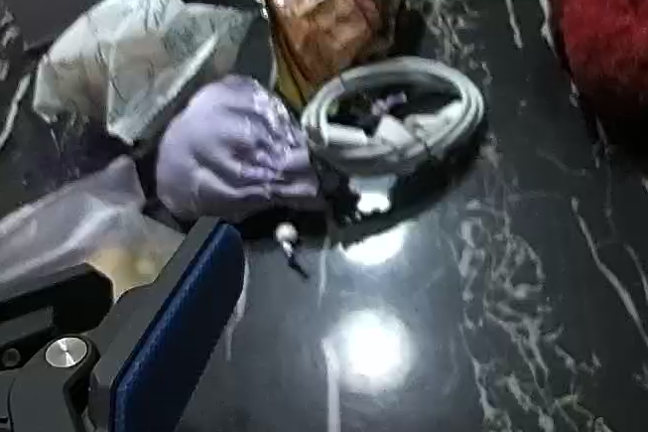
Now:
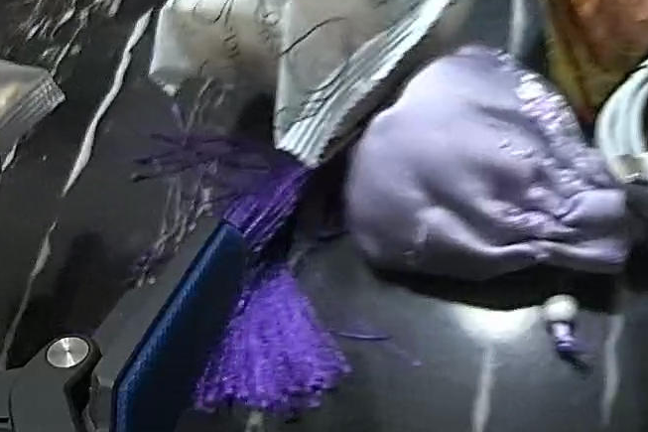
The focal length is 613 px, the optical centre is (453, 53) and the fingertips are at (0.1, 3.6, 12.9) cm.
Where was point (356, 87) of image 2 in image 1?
[157, 101]
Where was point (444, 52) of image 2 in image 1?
[216, 79]
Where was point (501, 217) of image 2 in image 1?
[241, 172]
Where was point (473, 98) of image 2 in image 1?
[225, 102]
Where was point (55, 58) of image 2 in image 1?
out of view
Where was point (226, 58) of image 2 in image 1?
[82, 93]
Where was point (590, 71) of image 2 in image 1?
[305, 86]
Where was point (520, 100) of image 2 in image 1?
[254, 102]
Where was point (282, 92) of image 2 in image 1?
[110, 103]
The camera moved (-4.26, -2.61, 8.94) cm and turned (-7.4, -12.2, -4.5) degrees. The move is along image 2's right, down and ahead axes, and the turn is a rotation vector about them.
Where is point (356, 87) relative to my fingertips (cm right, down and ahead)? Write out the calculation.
In image 1: (157, 101)
Lens distortion: noticeable, but triangulation still works here
With the camera's turn undone = (157, 101) rotated by (7.4, 12.2, 4.5) degrees = (305, 4)
Parallax in y = 4 - 87 = -83 px
Pixels from centre = 4 - 53 = -49 px
Depth = (focal length × move down - pixels from centre × move ahead) / parallax = (613 × (-2.61) - (-49) × 8.94) / (-83) = (-1599.93 - (-438.06)) / (-83) = -1161.87 / (-83) = 14.0 cm
Right of the camera = (x - centre x) × depth / focal length = (356 - 453) × 14.0 / 613 = -2.2 cm
Down from the camera = (y - centre y) × depth / focal length = (87 - 53) × 14.0 / 613 = 0.8 cm
From the fingertips = (right, down, depth) - fingertips = (-2.2, 0.8, 14.0) - (0.1, 3.6, 12.9) = (-2.3, -2.8, 1.1) cm
Between the fingers? no
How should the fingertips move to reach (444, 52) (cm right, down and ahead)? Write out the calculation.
In image 1: (216, 79)
Lens distortion: too large to triangulate
Depth ≈ 16.5 cm
Right of the camera = (x - centre x) × depth / focal length = (444 - 453) × 16.5 / 613 = -0.2 cm
Down from the camera = (y - centre y) × depth / focal length = (52 - 53) × 16.5 / 613 = 0.0 cm
From the fingertips = (right, down, depth) - fingertips = (-0.2, 0.0, 16.5) - (0.1, 3.6, 12.9) = (-0.3, -3.6, 3.6) cm
Between the fingers? no
